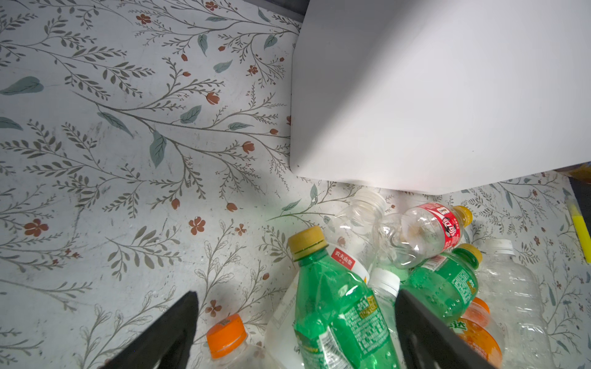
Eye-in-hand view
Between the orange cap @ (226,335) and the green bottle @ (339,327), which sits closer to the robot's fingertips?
the green bottle
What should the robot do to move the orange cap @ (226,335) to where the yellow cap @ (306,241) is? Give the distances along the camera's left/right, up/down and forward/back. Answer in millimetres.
66 mm to the right, then 75 mm up, then 8 mm back
